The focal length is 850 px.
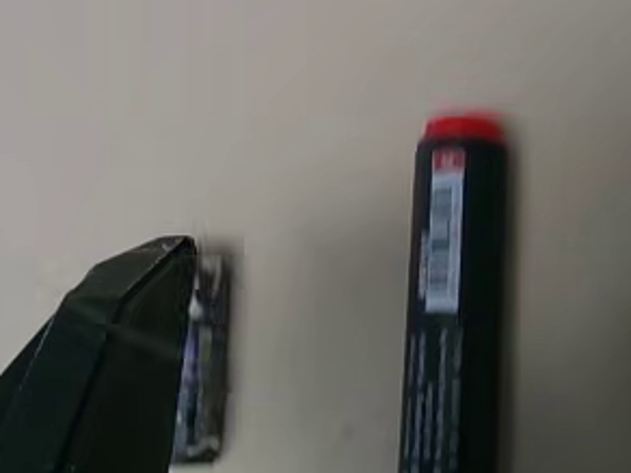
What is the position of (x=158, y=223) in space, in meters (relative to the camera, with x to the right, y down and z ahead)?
(-0.034, -0.003, 0.189)

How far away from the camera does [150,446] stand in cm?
10.0

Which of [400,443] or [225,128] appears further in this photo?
[225,128]

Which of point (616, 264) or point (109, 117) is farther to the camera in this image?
point (109, 117)

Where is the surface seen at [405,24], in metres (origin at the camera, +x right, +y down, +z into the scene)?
(0.019, -0.045, 0.180)

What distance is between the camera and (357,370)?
168 millimetres

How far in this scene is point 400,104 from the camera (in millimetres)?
177

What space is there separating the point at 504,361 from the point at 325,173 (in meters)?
0.053

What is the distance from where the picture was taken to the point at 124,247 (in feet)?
0.623

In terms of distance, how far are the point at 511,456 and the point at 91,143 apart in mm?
115

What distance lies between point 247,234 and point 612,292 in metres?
0.075

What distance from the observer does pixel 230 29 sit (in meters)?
0.193

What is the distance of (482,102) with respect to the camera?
0.171 m

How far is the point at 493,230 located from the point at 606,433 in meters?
0.042

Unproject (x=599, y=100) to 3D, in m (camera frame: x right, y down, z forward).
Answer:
(0.056, -0.027, 0.164)

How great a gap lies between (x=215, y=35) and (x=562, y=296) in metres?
0.096

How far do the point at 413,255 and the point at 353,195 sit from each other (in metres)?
0.026

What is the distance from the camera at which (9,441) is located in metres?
0.080

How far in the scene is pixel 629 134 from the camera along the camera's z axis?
0.526 ft

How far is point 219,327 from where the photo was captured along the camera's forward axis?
0.177 m

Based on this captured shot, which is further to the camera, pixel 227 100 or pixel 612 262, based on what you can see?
pixel 227 100
